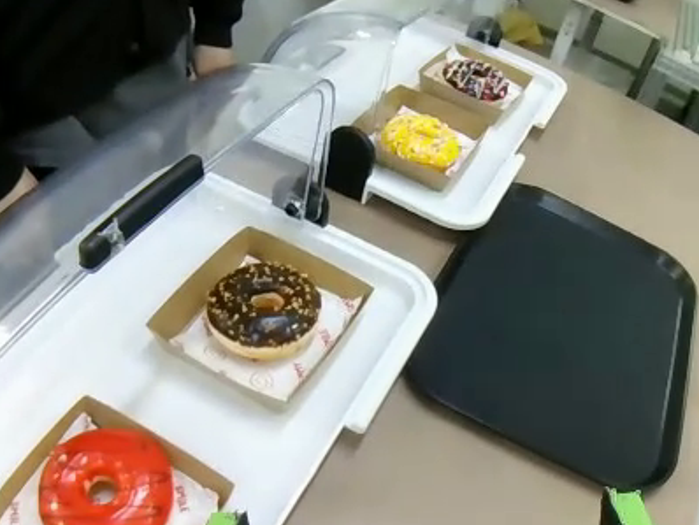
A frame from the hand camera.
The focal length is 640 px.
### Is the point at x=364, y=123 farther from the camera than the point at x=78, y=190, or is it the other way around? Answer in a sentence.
Between the point at x=78, y=190 and the point at x=364, y=123, the one that lies farther from the camera is the point at x=364, y=123.

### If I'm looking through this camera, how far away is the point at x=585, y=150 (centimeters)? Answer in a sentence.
The point at x=585, y=150 is at a depth of 83.4cm.

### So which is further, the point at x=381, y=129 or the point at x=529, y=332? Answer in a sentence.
Between the point at x=381, y=129 and the point at x=529, y=332, the object deeper in the scene is the point at x=381, y=129.

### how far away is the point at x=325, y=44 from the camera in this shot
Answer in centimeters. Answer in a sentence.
Seen from the camera, the point at x=325, y=44 lies at a depth of 56.3cm.

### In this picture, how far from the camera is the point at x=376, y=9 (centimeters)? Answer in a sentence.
Seen from the camera, the point at x=376, y=9 lies at a depth of 60.3cm.

